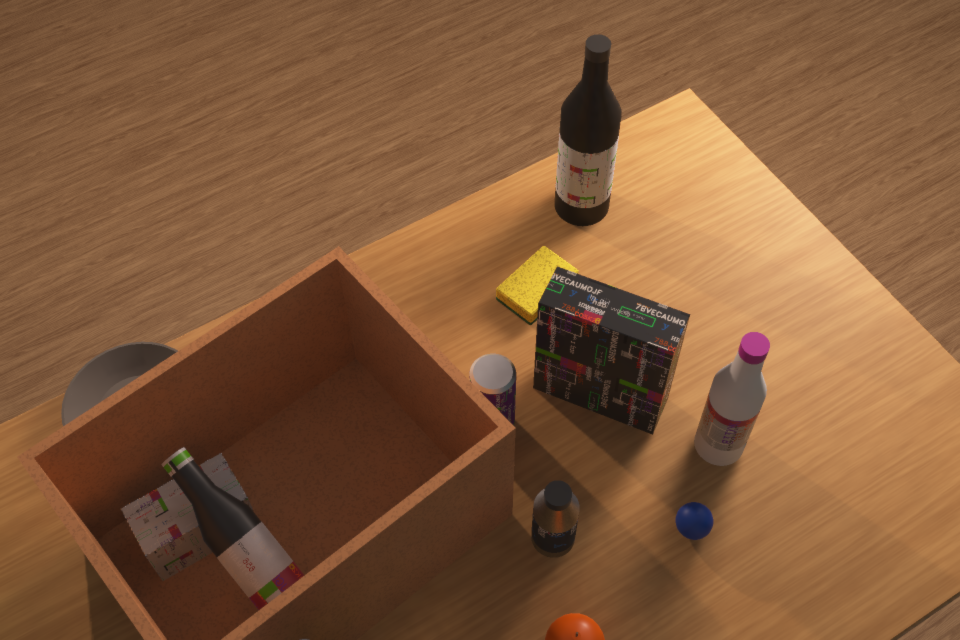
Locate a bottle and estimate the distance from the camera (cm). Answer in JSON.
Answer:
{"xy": [733, 403], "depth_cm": 126.1}

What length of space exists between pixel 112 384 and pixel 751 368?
781mm

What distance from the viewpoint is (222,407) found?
132.7 centimetres

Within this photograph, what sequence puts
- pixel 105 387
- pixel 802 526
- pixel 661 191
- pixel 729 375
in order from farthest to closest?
pixel 661 191
pixel 105 387
pixel 802 526
pixel 729 375

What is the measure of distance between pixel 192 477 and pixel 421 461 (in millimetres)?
280

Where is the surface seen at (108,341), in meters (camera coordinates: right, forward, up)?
(-0.772, 2.396, -0.045)

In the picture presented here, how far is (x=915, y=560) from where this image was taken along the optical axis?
131.5 cm

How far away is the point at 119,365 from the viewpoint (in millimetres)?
1450

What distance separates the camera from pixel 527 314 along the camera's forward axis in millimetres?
1473

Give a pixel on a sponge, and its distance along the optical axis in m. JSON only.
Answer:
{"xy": [530, 284], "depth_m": 1.494}

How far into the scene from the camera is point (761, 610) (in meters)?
1.28

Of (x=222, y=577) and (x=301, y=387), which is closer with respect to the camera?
(x=222, y=577)

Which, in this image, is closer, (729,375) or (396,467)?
(729,375)

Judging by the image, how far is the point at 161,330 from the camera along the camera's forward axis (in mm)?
2409

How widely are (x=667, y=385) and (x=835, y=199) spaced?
1.42 metres

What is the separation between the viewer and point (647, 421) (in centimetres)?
138.3

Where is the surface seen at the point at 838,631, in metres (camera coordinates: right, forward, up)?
(0.396, 1.272, -0.344)

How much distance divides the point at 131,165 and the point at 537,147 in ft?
3.07

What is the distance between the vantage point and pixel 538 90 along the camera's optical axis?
2767 millimetres
